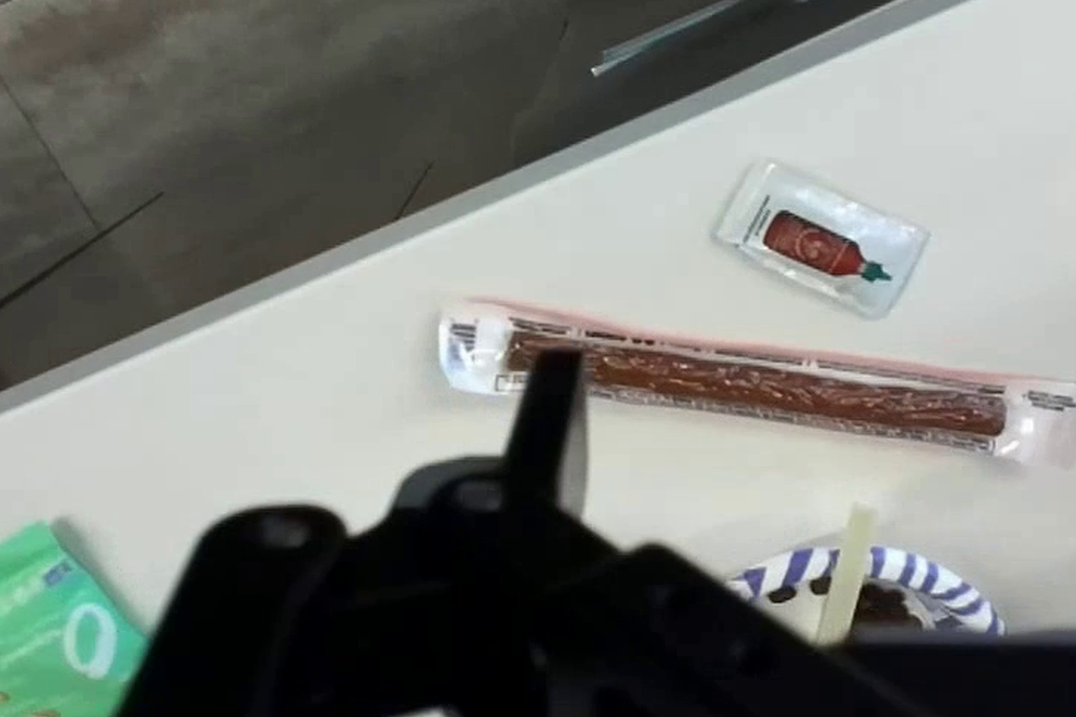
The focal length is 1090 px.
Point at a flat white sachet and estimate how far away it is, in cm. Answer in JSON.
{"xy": [825, 236], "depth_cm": 40.5}
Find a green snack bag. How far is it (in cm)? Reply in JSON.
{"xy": [18, 661], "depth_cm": 42.8}
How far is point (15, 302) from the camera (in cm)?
88.1
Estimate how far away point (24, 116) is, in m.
1.289
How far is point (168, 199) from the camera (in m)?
1.188
